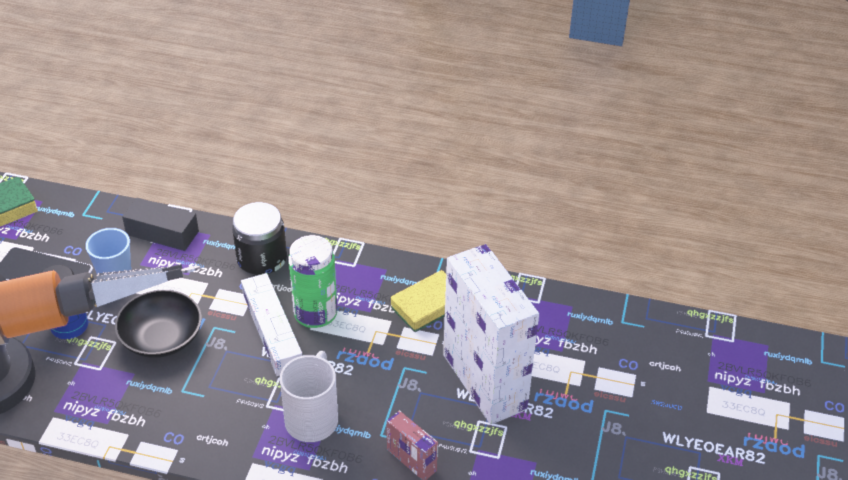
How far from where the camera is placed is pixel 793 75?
372.3cm

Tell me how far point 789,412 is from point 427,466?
57.0 centimetres

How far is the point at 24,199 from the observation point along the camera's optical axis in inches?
83.66

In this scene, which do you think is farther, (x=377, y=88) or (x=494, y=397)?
(x=377, y=88)

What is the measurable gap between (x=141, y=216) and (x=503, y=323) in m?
0.729

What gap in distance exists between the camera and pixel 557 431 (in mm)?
1832

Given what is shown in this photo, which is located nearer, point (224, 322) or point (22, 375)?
point (22, 375)

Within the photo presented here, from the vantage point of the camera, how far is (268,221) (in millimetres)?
2003

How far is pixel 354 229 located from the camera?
322.5 centimetres

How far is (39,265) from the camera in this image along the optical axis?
204.7 centimetres

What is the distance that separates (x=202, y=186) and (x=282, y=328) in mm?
1495

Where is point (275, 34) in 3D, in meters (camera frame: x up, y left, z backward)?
(0.647, 0.468, -3.836)

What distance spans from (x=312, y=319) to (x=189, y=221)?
300 mm

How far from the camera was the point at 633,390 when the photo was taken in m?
1.889

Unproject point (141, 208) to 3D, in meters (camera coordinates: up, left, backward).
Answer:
(0.054, 0.486, -2.095)

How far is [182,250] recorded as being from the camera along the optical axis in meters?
2.087

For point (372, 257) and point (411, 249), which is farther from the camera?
point (411, 249)
